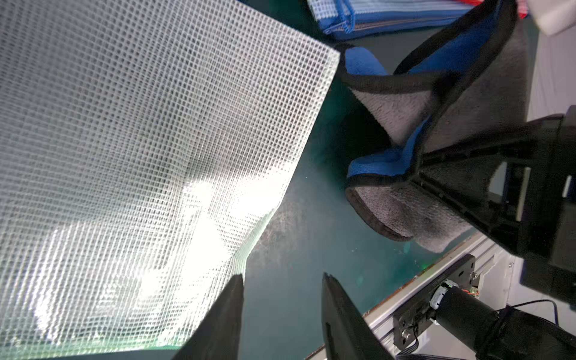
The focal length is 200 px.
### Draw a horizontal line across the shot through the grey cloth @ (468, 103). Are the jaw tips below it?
Yes.

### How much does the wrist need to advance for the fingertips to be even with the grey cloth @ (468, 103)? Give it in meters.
I'd say 0.039 m.

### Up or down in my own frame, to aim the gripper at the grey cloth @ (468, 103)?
You'd move up.

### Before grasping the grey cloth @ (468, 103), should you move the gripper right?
Yes

